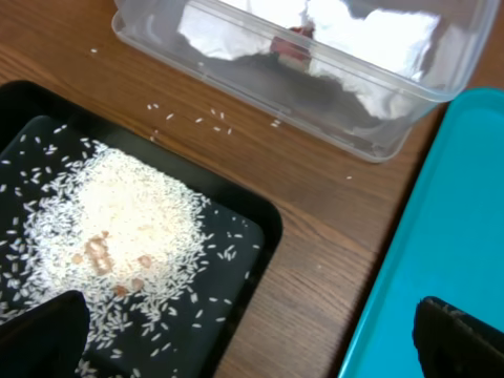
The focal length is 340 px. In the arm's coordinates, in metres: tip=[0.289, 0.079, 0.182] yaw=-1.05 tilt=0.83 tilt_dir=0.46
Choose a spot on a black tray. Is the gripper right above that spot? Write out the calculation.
Black tray: pixel (22, 110)
Where the gripper would land: (235, 319)
Offset right in the picture ≈ -0.200 m
Offset up in the picture ≈ 0.176 m
Picture right, in the arm's axes = (cos(yaw), sin(yaw)) = (cos(-1.05), sin(-1.05)) = (0.498, -0.867)
Picture up, in the arm's axes = (-sin(yaw), cos(yaw)) = (0.867, 0.498)
Move = offset right × picture right + offset up × picture up = -0.200 × (0.498, -0.867) + 0.176 × (0.867, 0.498) = (0.053, 0.261) m
Target = tip + move = (0.289, 0.079) + (0.053, 0.261) = (0.342, 0.340) m
Distance to move = √(0.053² + 0.261²) = 0.266 m
Lined up (within 0.02 m)? 0.266 ≥ 0.02, so no
